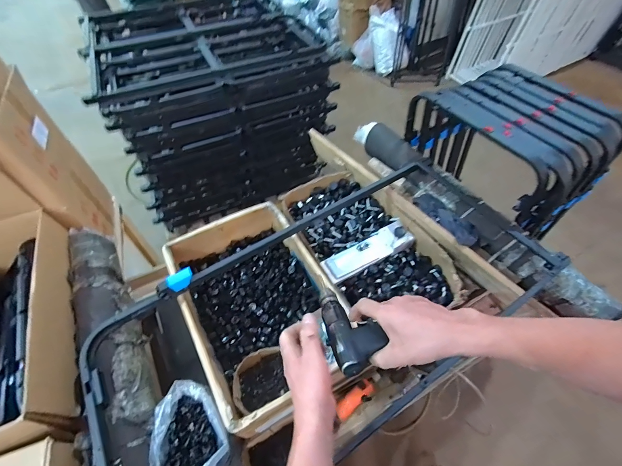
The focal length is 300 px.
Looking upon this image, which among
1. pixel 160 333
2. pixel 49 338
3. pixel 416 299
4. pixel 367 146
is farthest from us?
pixel 367 146

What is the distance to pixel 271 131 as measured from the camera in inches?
75.94

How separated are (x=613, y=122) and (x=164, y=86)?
5.094 ft

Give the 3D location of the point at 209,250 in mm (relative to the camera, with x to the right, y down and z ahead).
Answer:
(-319, 55, 949)

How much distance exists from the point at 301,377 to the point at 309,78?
170.8 centimetres

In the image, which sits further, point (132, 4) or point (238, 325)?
point (132, 4)

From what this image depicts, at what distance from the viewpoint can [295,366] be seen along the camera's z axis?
1.384 ft

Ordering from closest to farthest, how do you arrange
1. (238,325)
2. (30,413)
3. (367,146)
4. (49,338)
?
1. (30,413)
2. (49,338)
3. (238,325)
4. (367,146)

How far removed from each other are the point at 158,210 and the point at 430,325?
1.632 metres

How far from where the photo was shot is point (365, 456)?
50.23 inches

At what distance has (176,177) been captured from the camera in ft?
6.055

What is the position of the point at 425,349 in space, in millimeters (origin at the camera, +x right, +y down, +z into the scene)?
(146, 148, 385)

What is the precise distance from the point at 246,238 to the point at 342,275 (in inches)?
13.12

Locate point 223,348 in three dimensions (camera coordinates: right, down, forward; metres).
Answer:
(-0.233, 0.311, 0.809)

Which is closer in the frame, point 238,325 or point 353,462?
point 238,325

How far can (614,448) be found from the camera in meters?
1.130

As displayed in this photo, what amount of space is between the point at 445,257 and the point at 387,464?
999 millimetres

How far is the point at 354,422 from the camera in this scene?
0.777m

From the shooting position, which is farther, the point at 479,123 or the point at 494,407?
the point at 494,407

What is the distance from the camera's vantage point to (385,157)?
1.147 metres

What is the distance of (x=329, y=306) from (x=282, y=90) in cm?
158.1

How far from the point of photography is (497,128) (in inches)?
32.28

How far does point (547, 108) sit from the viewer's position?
90.3 centimetres
